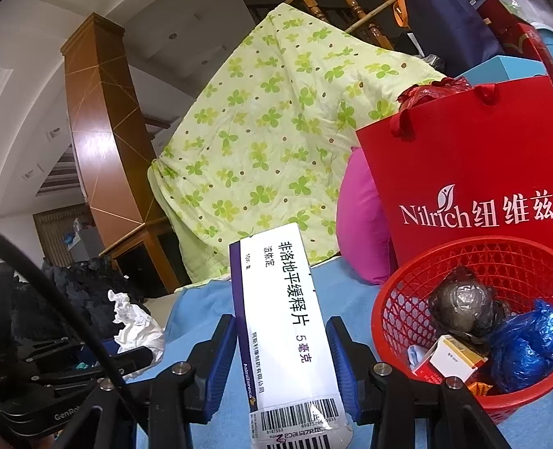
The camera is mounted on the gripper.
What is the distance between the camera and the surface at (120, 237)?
118.9 centimetres.
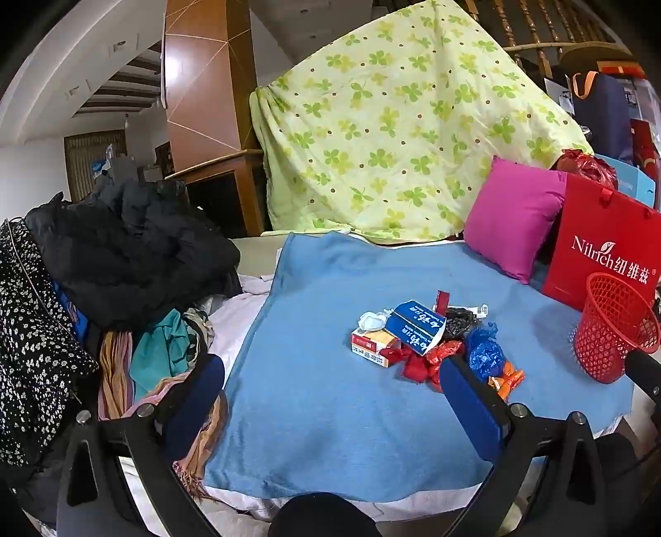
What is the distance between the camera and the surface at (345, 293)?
67.1 centimetres.
